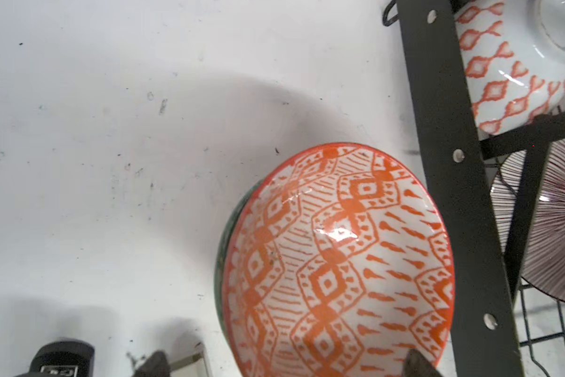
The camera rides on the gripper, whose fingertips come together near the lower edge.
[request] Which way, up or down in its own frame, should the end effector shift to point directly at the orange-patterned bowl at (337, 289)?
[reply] Down.
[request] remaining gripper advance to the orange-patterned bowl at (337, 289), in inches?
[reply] Around 3.1 inches.
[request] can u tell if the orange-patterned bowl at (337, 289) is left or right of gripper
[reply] Right.
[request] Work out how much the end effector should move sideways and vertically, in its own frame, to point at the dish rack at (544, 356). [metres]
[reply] Right 0.217 metres, down 0.149 metres.
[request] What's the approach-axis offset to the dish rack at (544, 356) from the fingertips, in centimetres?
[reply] Around 11.0 centimetres.
